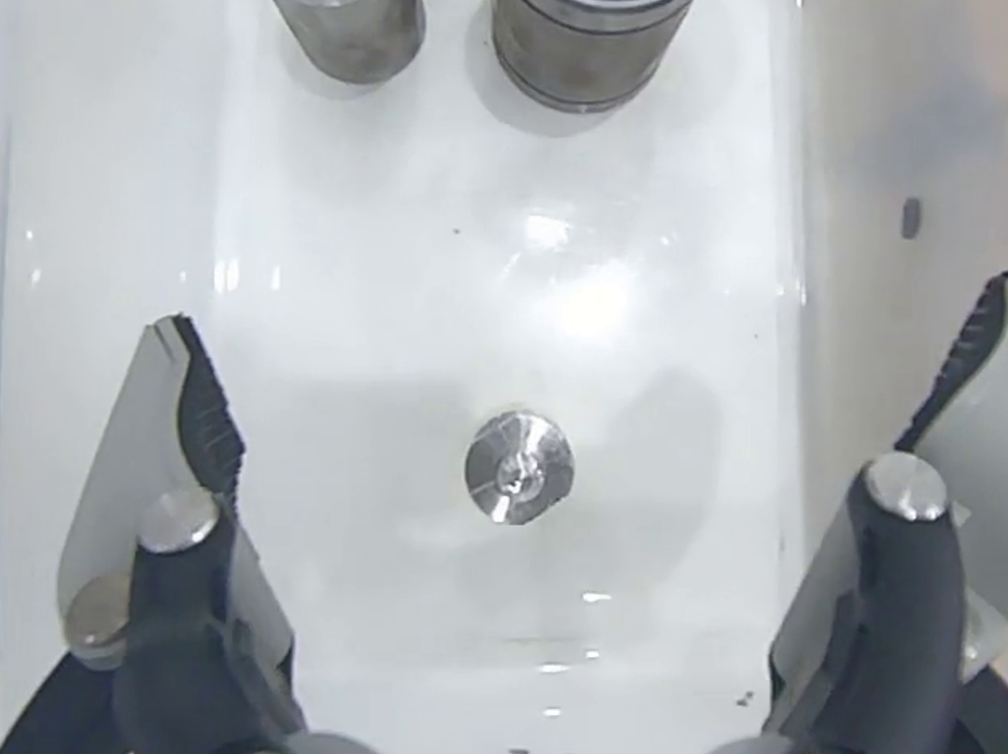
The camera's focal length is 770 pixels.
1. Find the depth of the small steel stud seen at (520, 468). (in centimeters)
~16.9 centimeters
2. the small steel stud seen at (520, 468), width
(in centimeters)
~2.5 centimeters
